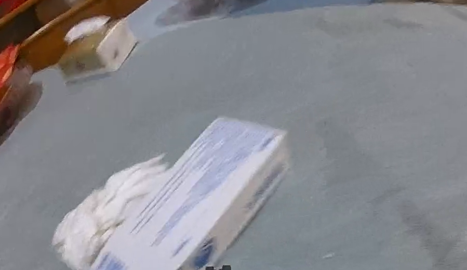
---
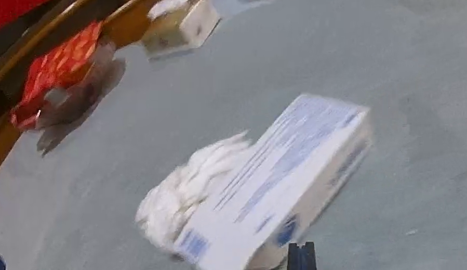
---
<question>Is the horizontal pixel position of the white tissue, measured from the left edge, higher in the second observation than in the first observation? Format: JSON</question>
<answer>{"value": "yes"}</answer>
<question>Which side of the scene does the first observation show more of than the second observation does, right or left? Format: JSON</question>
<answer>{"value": "right"}</answer>
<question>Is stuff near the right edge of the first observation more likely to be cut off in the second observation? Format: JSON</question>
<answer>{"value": "yes"}</answer>
